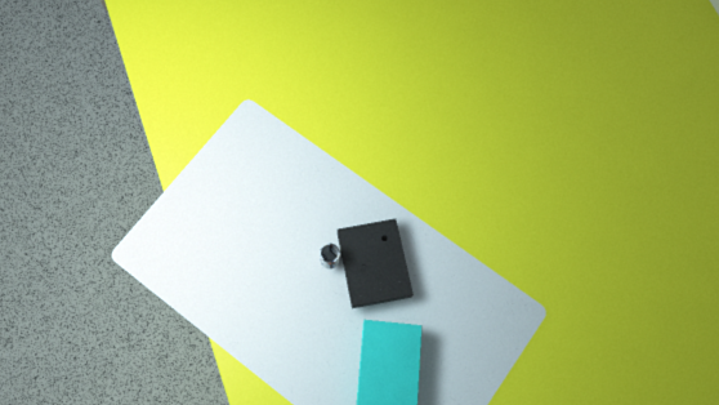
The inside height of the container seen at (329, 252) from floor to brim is 46 millimetres.
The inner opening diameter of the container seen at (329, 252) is 27 millimetres.
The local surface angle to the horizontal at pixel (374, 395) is 0°.
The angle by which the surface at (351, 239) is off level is 0°.
